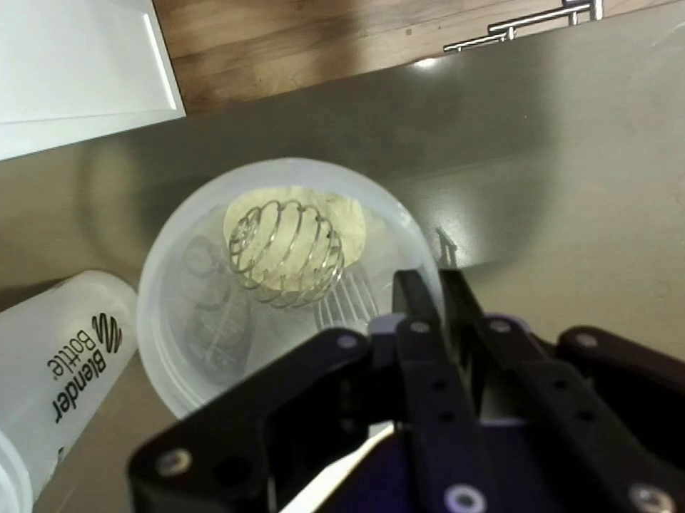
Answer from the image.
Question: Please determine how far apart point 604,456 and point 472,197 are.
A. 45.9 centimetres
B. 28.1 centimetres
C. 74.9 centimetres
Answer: B

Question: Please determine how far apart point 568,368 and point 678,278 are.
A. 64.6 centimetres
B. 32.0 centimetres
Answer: B

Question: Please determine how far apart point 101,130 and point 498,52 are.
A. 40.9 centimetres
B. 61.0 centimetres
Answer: B

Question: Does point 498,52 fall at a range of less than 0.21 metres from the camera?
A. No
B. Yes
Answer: A

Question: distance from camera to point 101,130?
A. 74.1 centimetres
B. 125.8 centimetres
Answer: A

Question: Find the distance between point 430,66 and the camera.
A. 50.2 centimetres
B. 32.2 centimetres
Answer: B

